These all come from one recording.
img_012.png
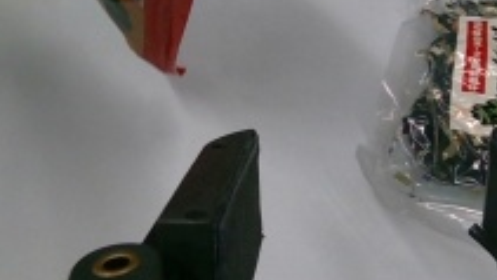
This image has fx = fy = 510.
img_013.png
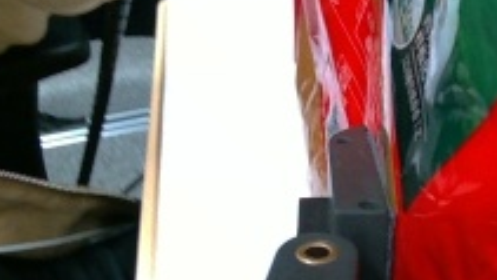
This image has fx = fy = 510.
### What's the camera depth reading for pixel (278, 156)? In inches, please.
12.3 in

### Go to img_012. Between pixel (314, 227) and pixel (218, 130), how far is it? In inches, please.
3.6 in

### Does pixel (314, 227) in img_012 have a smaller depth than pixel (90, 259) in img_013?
yes

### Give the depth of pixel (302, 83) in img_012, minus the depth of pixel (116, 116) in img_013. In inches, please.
-47.1 in

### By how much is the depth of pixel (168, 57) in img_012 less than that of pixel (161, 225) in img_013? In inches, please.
1.8 in

